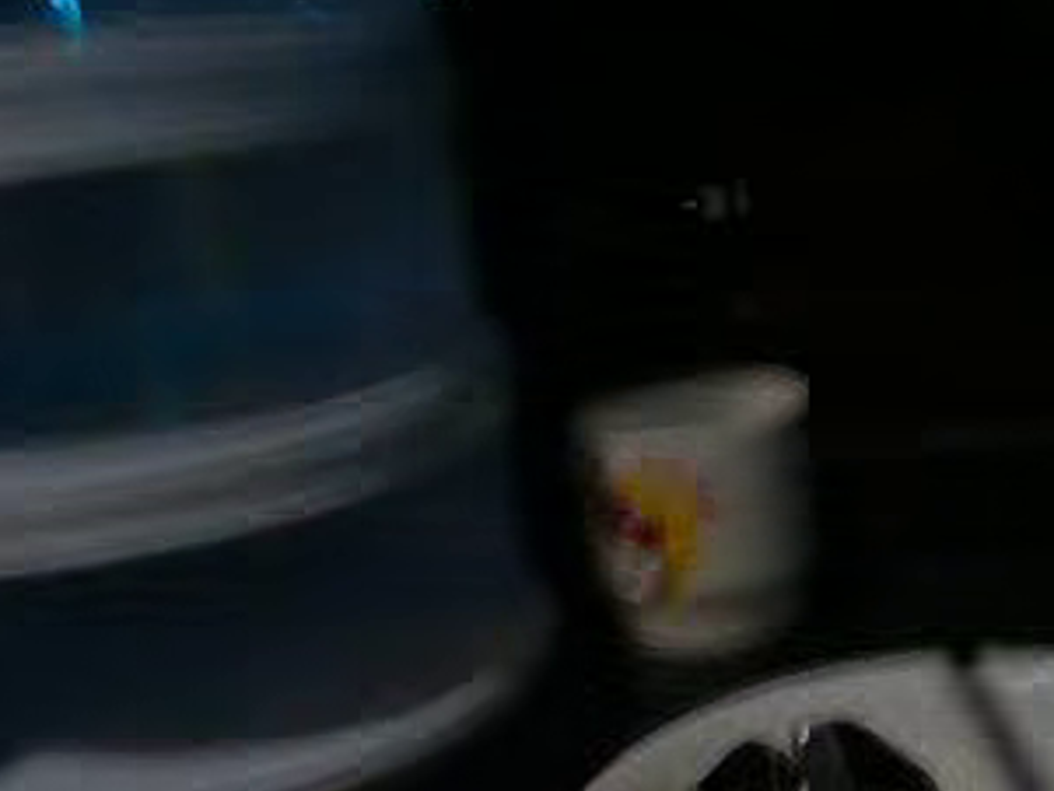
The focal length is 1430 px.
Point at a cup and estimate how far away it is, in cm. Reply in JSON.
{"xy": [702, 519], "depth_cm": 48.1}
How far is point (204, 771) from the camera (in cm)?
42.5
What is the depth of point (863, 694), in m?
0.321
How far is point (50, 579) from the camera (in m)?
0.426
